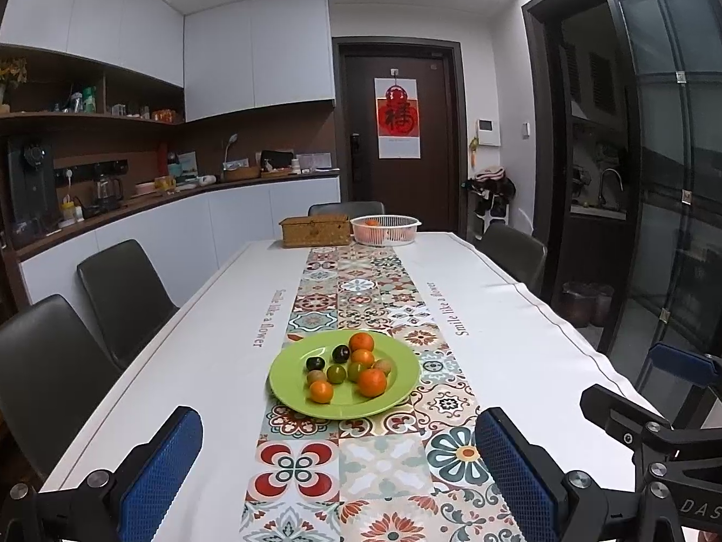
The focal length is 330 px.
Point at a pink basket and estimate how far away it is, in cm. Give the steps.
Position in the image: (395, 229)
Edge pixels: (353, 230), (416, 230)
Span in the image = 416 − 353 = 63 px
Actual span ≈ 23.2 cm
Depth = focal length × actual span / span in the image = 330 × 23.2 / 63 = 121.5 cm
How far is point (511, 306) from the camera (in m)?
0.68
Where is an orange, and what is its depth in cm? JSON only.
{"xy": [370, 382], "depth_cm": 42.7}
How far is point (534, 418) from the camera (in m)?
0.37
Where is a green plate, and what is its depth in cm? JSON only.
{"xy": [287, 377], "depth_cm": 47.5}
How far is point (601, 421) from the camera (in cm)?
11.3
